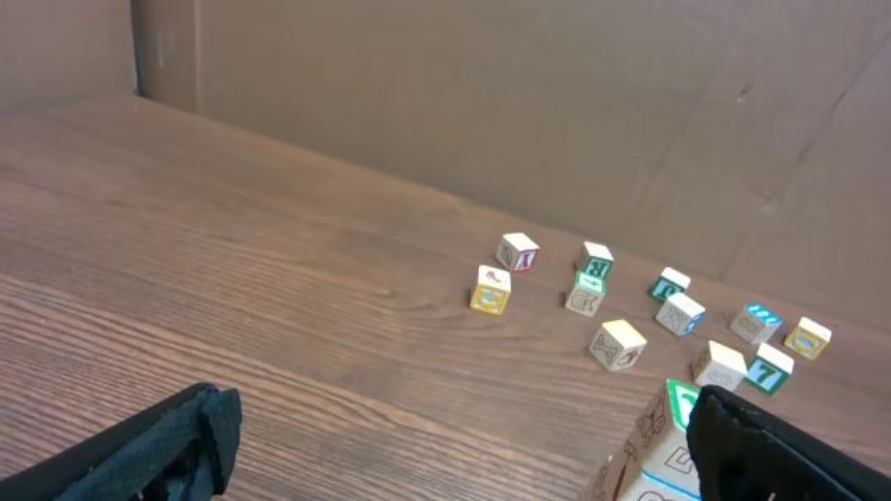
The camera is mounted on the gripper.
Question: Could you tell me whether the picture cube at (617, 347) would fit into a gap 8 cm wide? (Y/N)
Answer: Y

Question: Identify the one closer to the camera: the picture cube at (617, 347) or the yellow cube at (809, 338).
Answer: The picture cube

